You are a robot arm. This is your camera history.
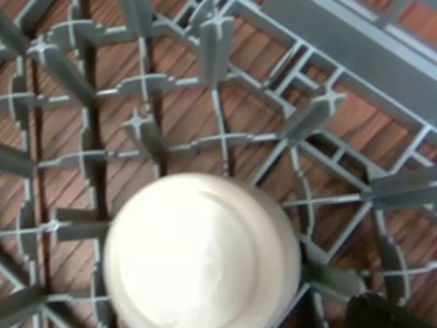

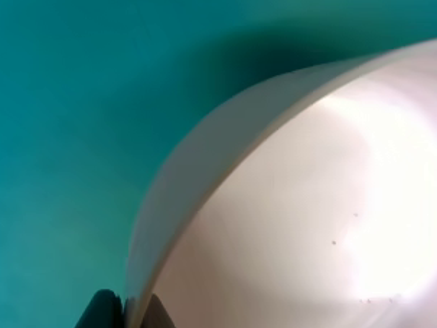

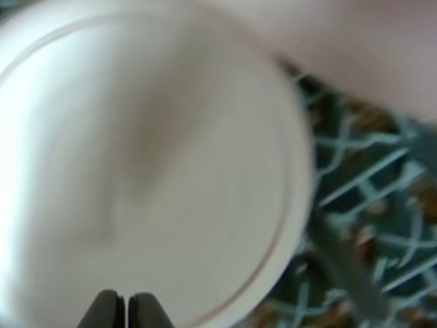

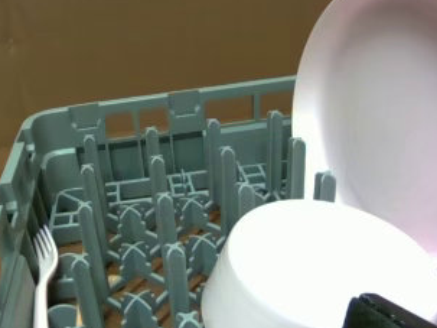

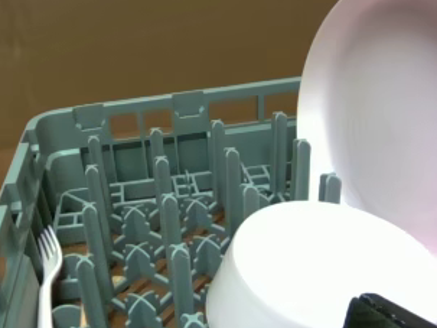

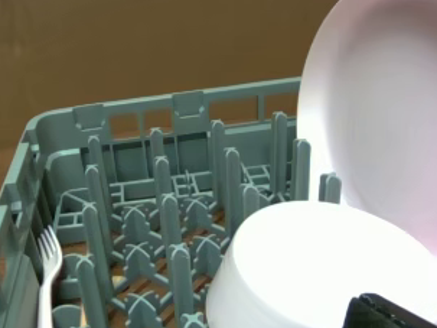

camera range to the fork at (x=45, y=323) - 28.7cm
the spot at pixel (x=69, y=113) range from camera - 42.5cm
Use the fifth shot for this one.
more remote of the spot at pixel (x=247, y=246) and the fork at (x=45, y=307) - the fork at (x=45, y=307)
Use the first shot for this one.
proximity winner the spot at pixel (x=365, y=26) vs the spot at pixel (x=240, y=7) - the spot at pixel (x=365, y=26)
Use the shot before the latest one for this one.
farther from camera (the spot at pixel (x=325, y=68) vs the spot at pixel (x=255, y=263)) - the spot at pixel (x=325, y=68)
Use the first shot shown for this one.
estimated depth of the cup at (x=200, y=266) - 13.8cm
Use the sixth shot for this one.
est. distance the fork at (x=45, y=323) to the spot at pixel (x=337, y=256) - 18.1cm
